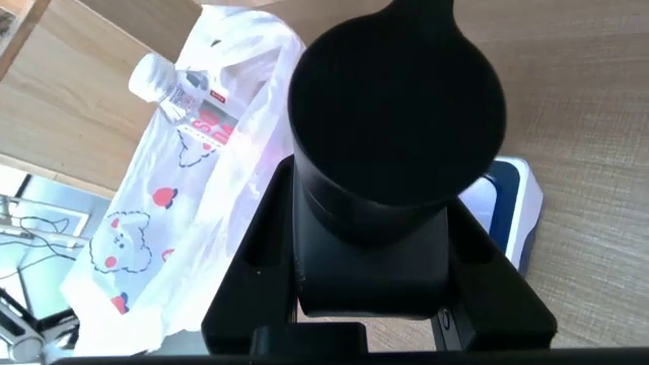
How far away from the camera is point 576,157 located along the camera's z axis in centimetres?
23.2

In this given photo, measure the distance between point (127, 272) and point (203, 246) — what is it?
149mm

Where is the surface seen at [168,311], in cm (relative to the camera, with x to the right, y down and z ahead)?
(-12.9, 10.9, 27.0)

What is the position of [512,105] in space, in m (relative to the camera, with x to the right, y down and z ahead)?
(0.157, -0.063, 0.272)

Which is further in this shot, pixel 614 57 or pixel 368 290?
pixel 614 57

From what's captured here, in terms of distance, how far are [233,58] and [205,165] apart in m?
0.133

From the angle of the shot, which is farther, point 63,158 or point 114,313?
point 63,158

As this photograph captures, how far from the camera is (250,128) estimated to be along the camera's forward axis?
1.010ft

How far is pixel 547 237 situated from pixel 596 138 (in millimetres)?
79

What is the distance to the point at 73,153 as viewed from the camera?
25.81 inches

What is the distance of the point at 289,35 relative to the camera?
0.323 meters

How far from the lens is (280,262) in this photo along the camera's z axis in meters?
0.082

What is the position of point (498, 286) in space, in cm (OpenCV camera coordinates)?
(4.1, 2.5, 7.7)

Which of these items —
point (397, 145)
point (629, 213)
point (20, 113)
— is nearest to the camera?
point (397, 145)

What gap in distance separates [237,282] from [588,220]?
24.0 cm

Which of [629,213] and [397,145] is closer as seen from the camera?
[397,145]

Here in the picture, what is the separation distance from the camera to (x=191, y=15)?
728 mm

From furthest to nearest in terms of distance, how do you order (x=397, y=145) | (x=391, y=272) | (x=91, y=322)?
(x=91, y=322) → (x=391, y=272) → (x=397, y=145)

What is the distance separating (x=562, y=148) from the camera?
24.0cm

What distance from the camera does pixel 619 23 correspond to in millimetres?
247

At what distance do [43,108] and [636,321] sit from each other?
845mm

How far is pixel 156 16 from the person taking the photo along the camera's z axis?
0.684 m

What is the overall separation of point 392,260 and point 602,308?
0.654 feet
